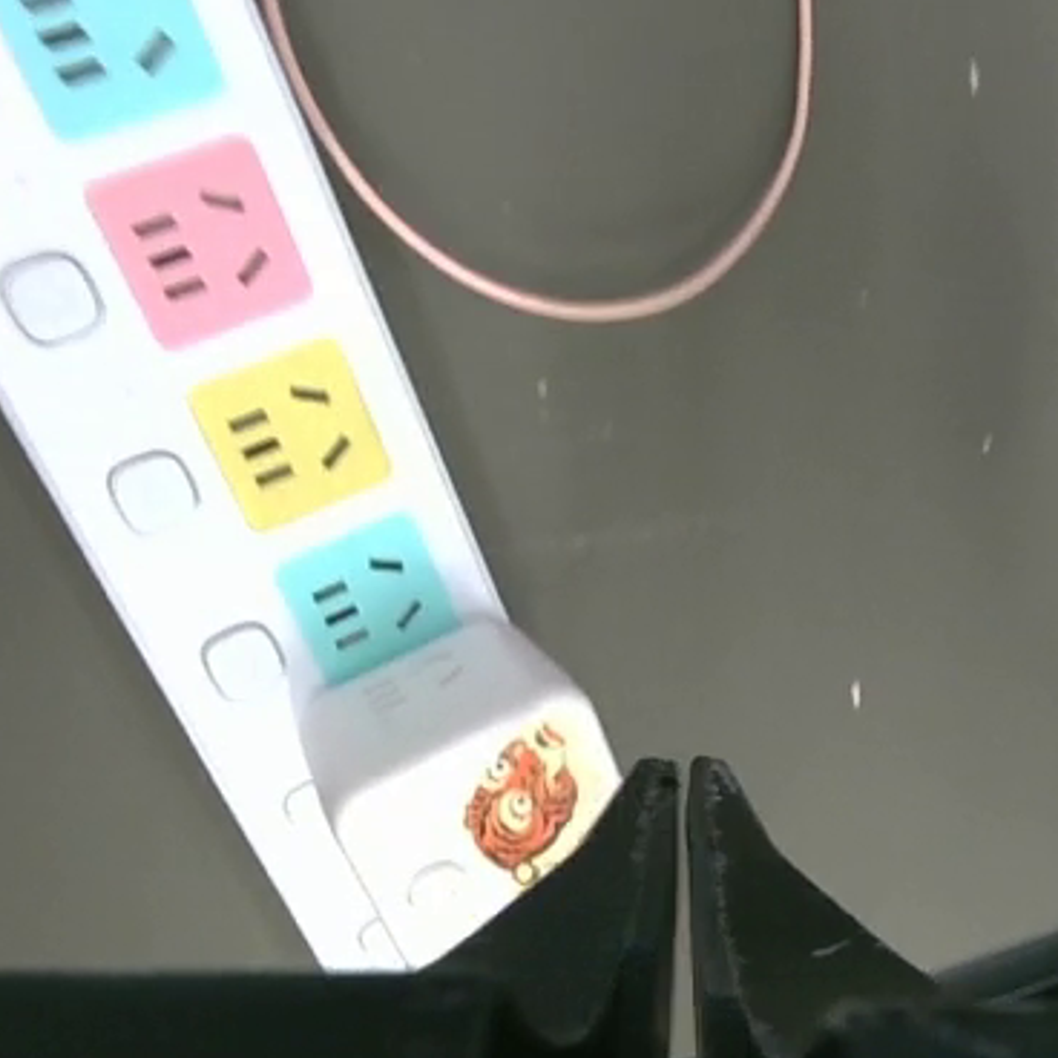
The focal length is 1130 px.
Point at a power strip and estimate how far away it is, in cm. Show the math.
Location: (73, 127)
Edges: (45, 476), (369, 290)
Size in the image = sqrt((369 - 45)^2 + (476 - 290)^2) = 374 px
Actual size: about 7.7 cm
Distance = focal length * actual size / size in the image = 1130 * 7.7 / 374 = 23.3 cm
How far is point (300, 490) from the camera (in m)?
0.248
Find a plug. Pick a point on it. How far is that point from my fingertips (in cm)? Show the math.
Where the fingertips would meet: pixel (680, 785), depth: about 14.9 cm
Plug: pixel (464, 760), depth: about 21.8 cm
Forward = object depth - fingertip depth = 21.8 - 14.9 = 6.9 cm
Right of the fingertips: about -4.1 cm
Down from the fingertips: about 0.4 cm
Distance = sqrt(forward^2 + right^2 + down^2) = sqrt(6.9^2 + (-4.1)^2 + 0.4^2) = 8.0 cm
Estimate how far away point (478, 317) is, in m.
0.283
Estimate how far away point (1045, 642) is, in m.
0.390
